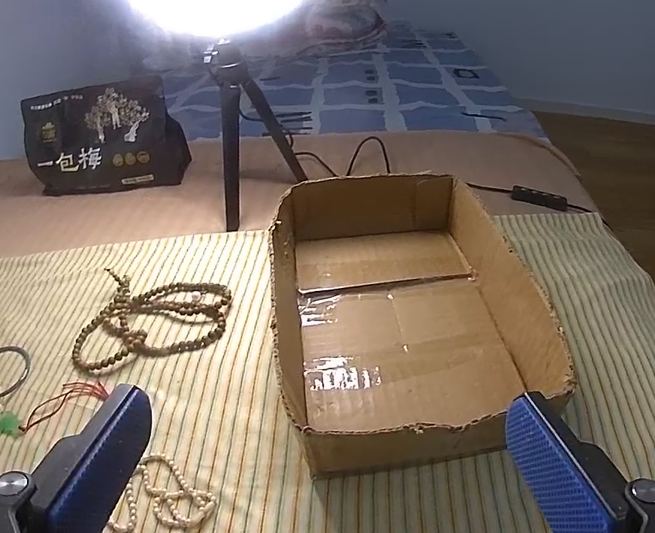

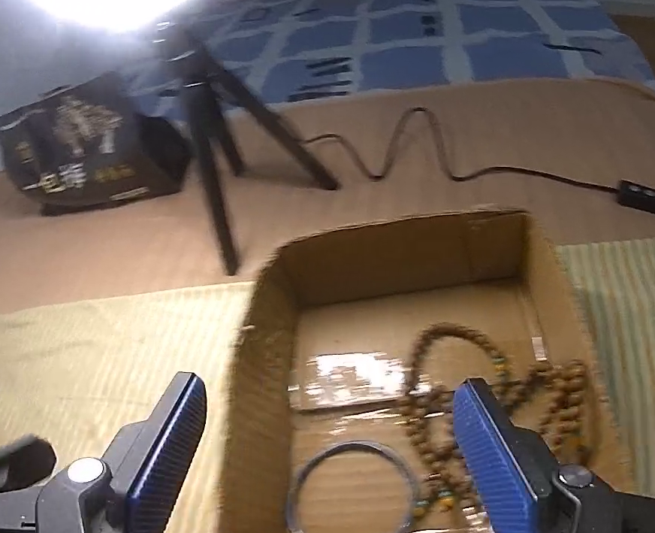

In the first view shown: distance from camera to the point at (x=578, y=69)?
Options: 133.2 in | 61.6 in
61.6 in
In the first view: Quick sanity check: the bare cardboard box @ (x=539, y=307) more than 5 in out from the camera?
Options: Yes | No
Yes
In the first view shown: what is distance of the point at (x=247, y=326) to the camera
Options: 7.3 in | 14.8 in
14.8 in
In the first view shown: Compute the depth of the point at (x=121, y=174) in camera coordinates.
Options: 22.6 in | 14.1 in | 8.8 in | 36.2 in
22.6 in
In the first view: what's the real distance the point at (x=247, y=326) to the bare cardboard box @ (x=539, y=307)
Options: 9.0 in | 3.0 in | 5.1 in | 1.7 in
9.0 in
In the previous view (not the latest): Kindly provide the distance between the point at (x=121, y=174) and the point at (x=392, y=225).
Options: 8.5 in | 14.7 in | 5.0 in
14.7 in
